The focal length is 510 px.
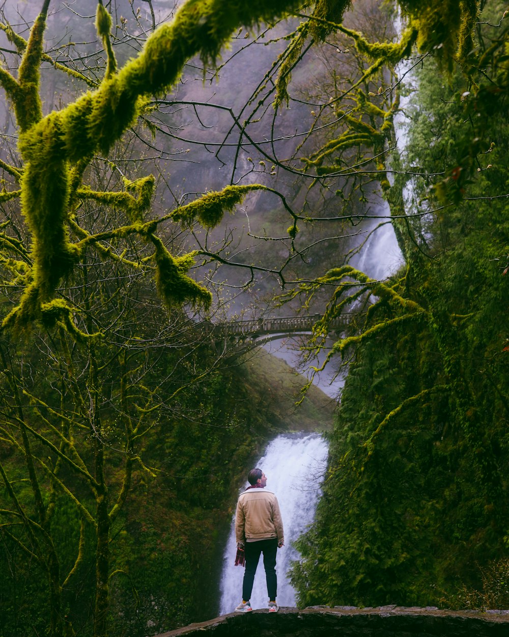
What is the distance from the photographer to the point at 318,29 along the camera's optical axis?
3.48m

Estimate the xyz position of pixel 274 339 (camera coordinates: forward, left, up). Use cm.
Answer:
(1659, -64, -67)

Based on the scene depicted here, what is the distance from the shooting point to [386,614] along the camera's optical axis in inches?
196

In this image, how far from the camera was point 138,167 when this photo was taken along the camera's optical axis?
11.1 meters

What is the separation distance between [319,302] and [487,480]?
55.2 feet

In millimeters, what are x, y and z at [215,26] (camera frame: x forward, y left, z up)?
(1770, 135, 1013)

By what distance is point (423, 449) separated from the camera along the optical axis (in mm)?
8836

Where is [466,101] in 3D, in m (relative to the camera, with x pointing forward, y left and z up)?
(1.77, -0.73, 0.75)

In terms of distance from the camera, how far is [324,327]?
30.8 ft

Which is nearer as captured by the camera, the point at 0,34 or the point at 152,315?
the point at 152,315

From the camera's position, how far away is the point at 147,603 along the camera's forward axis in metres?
11.0

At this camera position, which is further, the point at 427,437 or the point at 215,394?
the point at 215,394

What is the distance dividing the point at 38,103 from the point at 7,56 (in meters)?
28.0

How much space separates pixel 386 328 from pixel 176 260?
6045 millimetres

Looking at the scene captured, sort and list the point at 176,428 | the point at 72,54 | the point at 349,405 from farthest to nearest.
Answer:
the point at 72,54, the point at 176,428, the point at 349,405

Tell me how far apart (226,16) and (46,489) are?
1153cm

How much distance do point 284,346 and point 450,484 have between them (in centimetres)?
1544

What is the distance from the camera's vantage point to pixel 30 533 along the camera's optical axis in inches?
231

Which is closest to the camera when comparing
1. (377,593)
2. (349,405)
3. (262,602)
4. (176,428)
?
(377,593)

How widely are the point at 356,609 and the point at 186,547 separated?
8.12m

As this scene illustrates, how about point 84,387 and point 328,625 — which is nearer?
point 328,625

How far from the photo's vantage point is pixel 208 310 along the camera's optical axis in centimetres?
414

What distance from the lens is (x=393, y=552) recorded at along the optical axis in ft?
26.3
